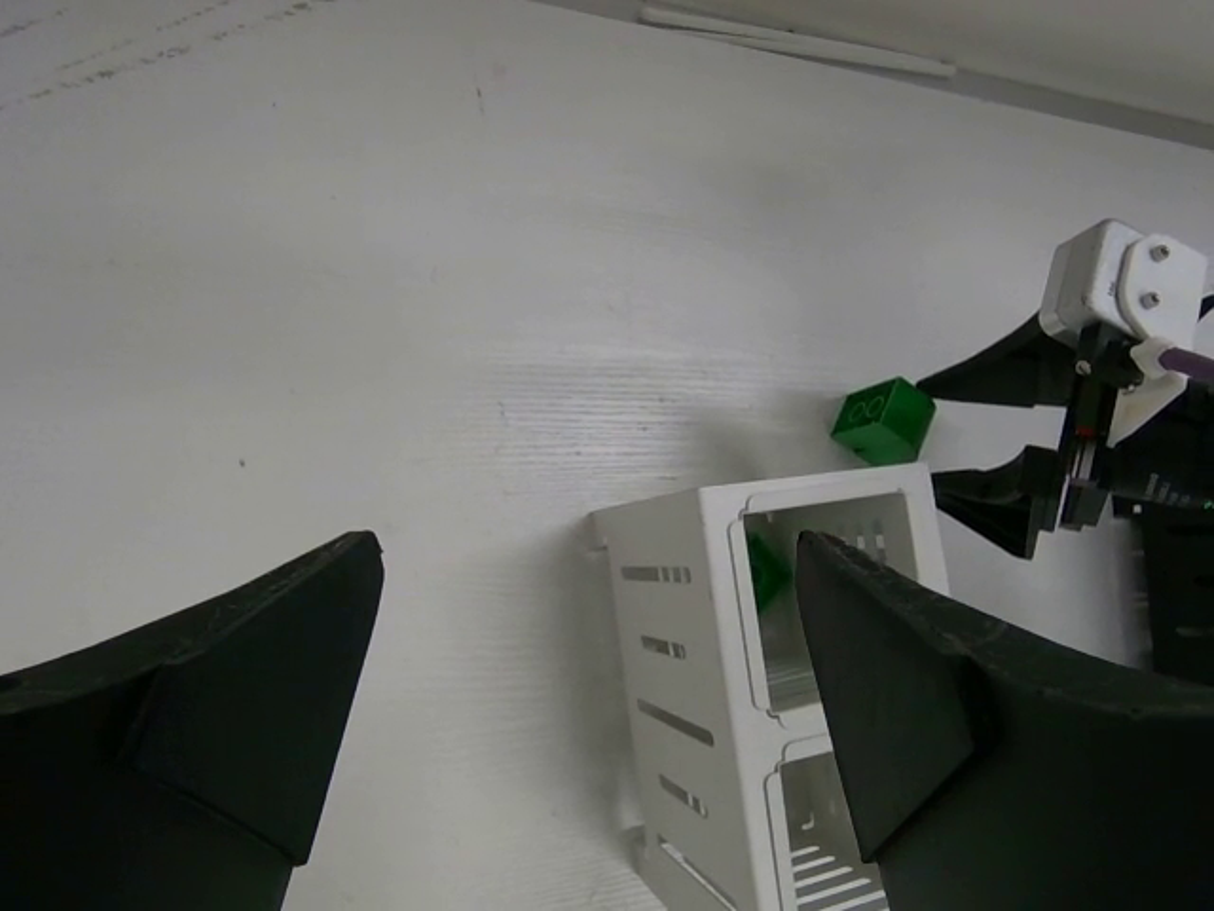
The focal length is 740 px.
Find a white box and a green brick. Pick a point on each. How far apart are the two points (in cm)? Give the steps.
White box: at (748, 824), depth: about 25.9 cm
Green brick: at (882, 422), depth: about 40.5 cm
Gap in the image plane: about 18.0 cm
Depth gap = 40.5 - 25.9 = 14.6 cm
Distance = sqrt(gap in the image plane^2 + depth gap^2) = sqrt(18.0^2 + 14.6^2) = 23.2 cm
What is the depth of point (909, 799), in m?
0.092
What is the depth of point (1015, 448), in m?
0.487
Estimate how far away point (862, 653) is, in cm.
10.8
